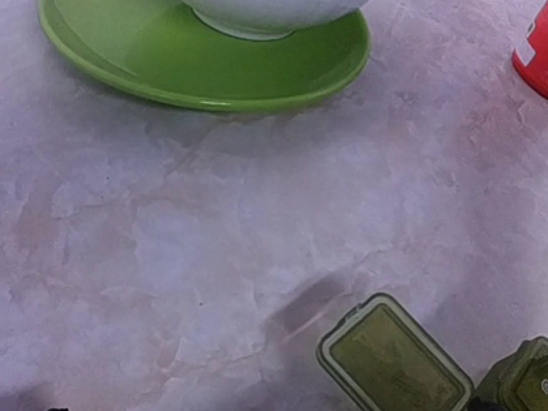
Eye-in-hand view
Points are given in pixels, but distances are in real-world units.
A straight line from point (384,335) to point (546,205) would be 0.134 meters long.
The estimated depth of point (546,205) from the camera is 0.195 meters.
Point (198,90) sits 0.169 meters from the camera.
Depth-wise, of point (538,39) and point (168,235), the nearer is point (168,235).
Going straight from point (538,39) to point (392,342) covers 0.237 meters.
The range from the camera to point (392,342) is 0.115 meters.
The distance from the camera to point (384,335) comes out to 0.115 meters.
